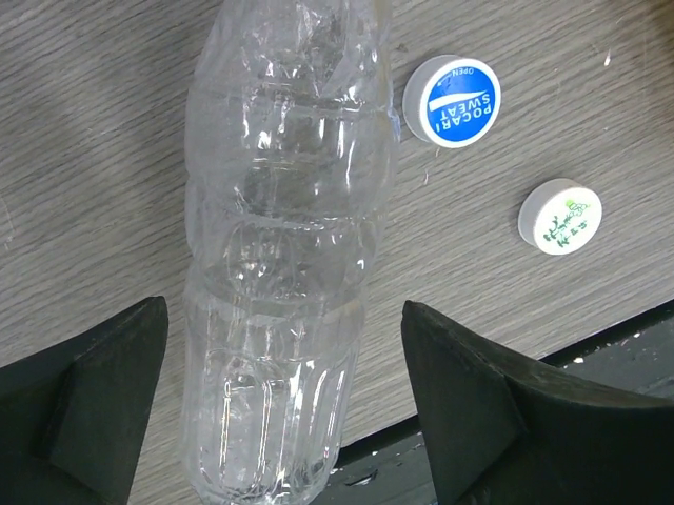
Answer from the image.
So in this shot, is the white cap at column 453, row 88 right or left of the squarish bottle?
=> right
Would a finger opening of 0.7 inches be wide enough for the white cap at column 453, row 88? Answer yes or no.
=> no
